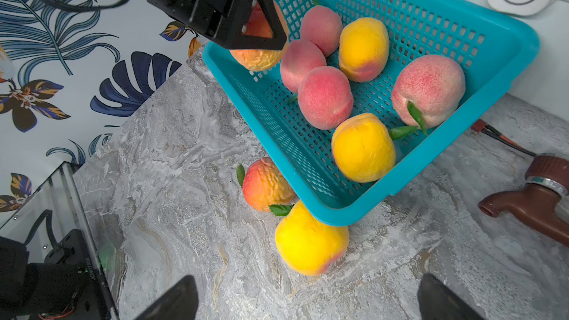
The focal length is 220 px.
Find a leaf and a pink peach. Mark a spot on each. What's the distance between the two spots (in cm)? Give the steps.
Leaf: at (412, 109), depth ≈ 26.5 cm
Pink peach: at (325, 98), depth ≈ 28.2 cm
Offset across the image ≈ 10.3 cm
Depth offset = 28.2 - 26.5 = 1.7 cm
Total distance = sqrt(offset across the image^2 + depth offset^2) = sqrt(10.3^2 + 1.7^2) = 10.4 cm
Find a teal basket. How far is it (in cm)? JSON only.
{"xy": [434, 24], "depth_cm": 27.1}
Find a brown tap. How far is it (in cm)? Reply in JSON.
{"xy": [555, 176], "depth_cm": 21.6}
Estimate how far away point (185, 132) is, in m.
0.45
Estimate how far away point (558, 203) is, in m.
0.23
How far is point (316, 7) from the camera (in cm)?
36.2
